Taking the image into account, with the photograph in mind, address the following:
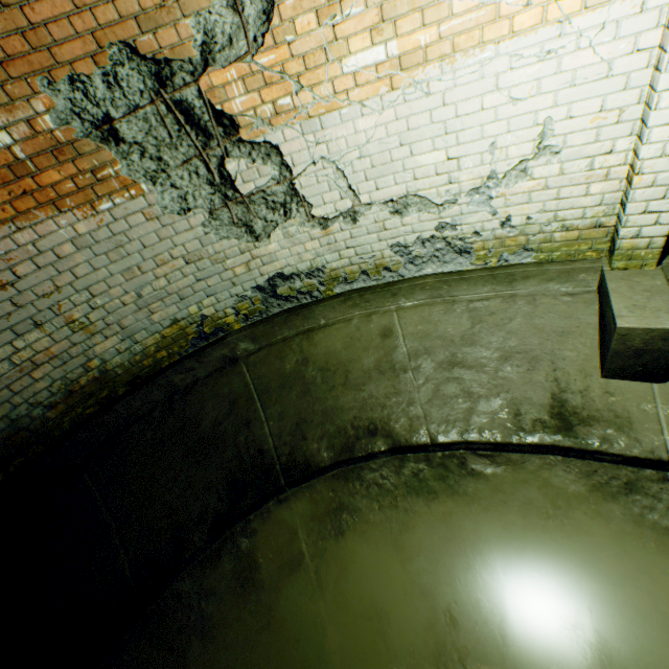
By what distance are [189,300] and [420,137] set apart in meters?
2.47

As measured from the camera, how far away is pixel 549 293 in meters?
2.99

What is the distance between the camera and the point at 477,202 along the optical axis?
2783 mm

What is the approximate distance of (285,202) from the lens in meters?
2.92

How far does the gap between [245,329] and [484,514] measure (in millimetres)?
2653

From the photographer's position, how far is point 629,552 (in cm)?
191

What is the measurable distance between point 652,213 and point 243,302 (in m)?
3.36

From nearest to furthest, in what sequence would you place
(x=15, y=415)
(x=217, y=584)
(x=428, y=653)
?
(x=428, y=653) → (x=217, y=584) → (x=15, y=415)

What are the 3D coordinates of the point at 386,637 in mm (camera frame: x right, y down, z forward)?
(299, 1750, 1935)

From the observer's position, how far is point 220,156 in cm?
265

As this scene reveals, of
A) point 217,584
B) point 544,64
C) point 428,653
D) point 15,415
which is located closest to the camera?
point 428,653

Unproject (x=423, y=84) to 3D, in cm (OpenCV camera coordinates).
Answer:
(62, -174, 233)

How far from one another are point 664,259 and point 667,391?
1.02m

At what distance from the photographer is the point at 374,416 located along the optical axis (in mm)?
2934

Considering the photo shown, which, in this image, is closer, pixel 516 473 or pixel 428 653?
pixel 428 653

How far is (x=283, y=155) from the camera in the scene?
2.69m

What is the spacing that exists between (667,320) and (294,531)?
9.65ft

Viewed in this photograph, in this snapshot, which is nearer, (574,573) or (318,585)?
(574,573)

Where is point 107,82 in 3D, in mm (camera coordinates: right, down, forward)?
(-1507, -1673, 2217)

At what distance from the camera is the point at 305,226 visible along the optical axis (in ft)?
10.1

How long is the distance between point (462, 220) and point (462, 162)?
0.47m

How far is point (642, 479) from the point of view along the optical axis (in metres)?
2.16

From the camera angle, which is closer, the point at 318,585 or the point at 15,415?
the point at 318,585
